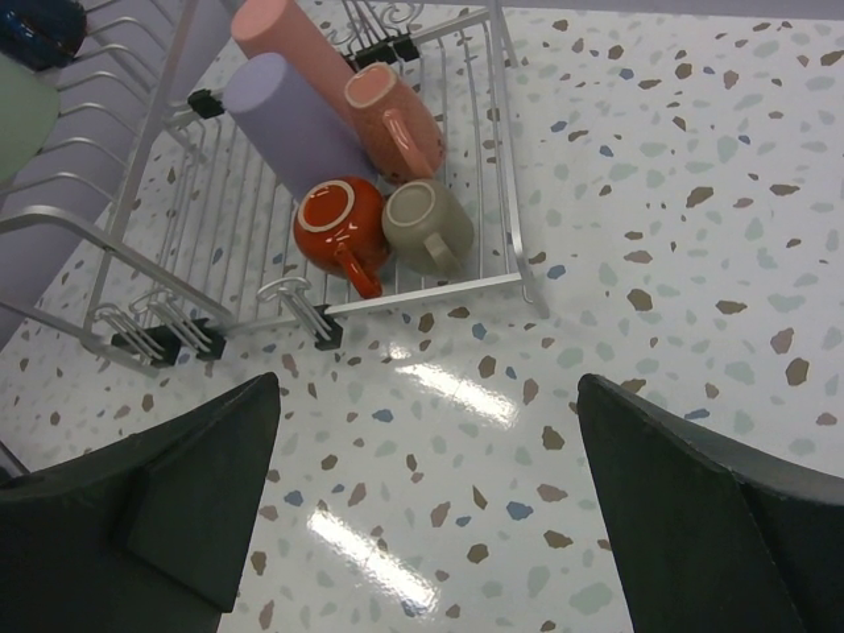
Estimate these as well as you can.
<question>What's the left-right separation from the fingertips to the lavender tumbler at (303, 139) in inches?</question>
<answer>That's 4.0 inches to the left.</answer>
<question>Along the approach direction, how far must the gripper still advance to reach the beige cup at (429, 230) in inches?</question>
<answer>8.4 inches ahead.</answer>
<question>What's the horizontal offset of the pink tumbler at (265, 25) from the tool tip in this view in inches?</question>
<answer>My estimate is 5.4 inches to the left.</answer>
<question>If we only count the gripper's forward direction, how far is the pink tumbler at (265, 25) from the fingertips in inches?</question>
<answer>Around 14.9 inches to go.</answer>
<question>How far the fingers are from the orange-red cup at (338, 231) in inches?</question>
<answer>roughly 10.9 inches</answer>
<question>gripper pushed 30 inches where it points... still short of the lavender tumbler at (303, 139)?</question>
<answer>No.</answer>
